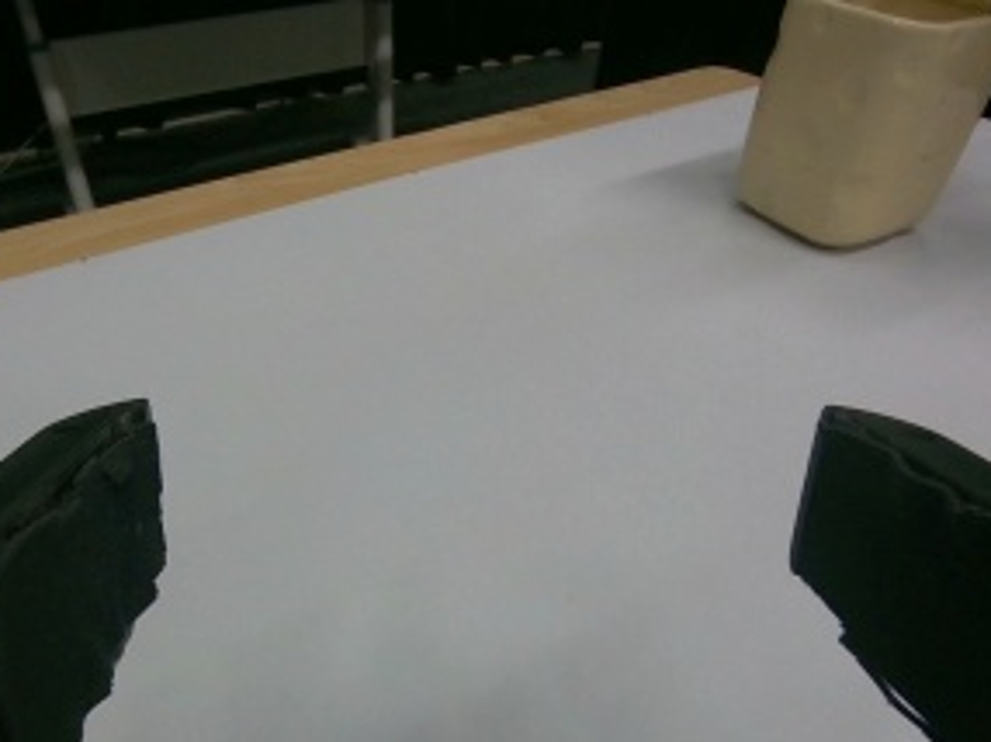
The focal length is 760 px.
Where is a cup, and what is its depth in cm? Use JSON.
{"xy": [878, 119], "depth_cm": 34.4}
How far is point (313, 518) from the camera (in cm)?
25.4
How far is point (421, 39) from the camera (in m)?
2.323
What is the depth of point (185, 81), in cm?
163.8
